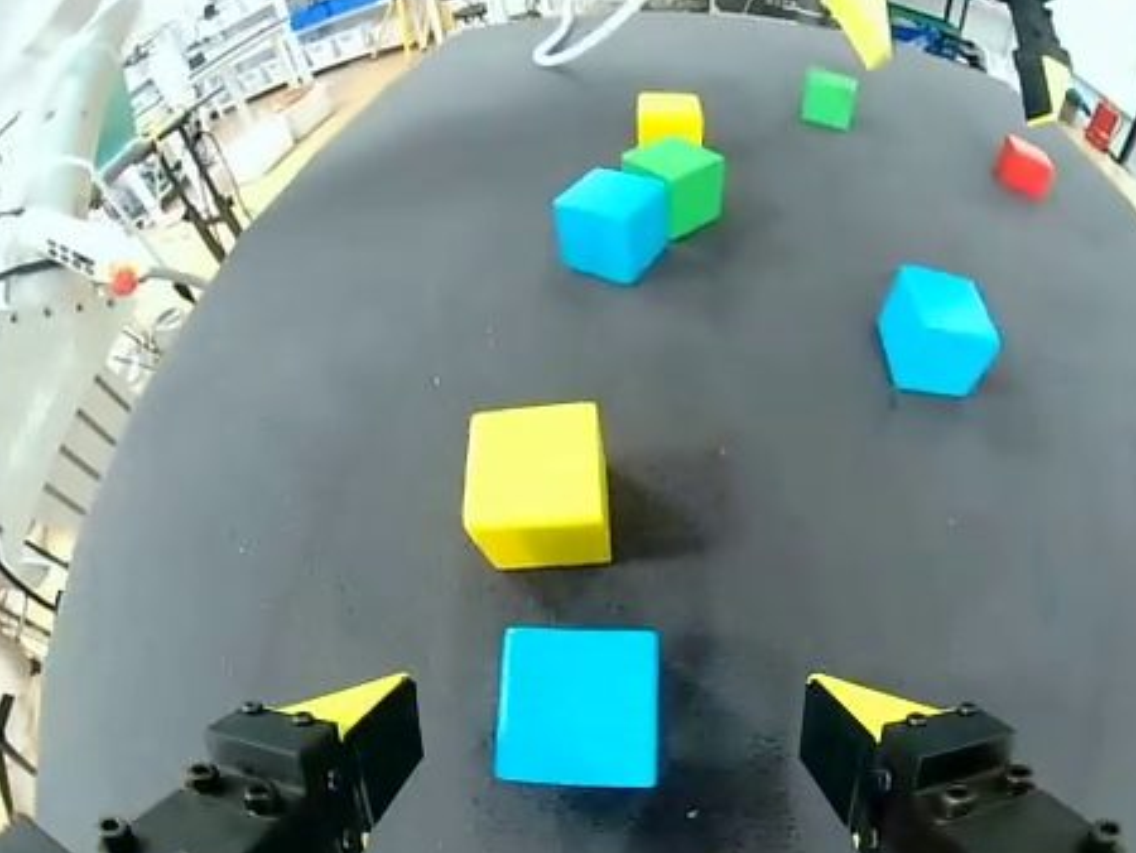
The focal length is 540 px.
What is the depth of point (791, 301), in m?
0.18
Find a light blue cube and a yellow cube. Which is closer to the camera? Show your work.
Light blue cube: pixel (942, 339), depth ≈ 13.6 cm
Yellow cube: pixel (538, 465), depth ≈ 11.4 cm
Comparison: 11.4 < 13.6
Closer to the camera: yellow cube
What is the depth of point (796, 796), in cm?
10.7
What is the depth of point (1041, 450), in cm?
14.7
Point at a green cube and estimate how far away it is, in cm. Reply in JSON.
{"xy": [695, 172], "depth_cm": 17.4}
